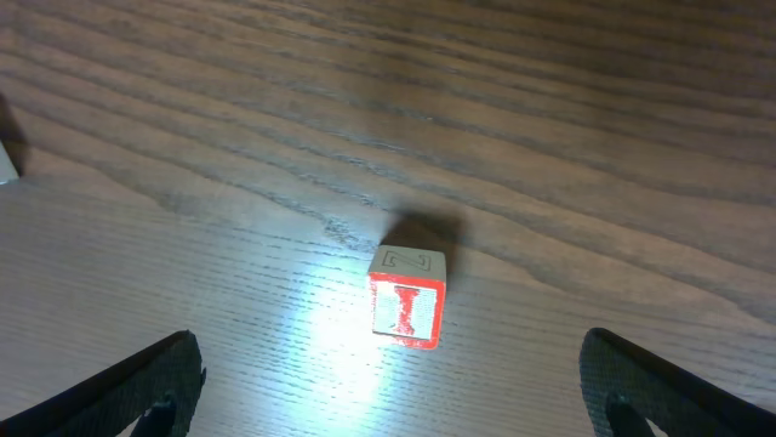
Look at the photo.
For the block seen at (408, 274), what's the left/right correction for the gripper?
0.9 cm to the right
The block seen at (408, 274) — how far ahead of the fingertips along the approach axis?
Approximately 5.3 cm
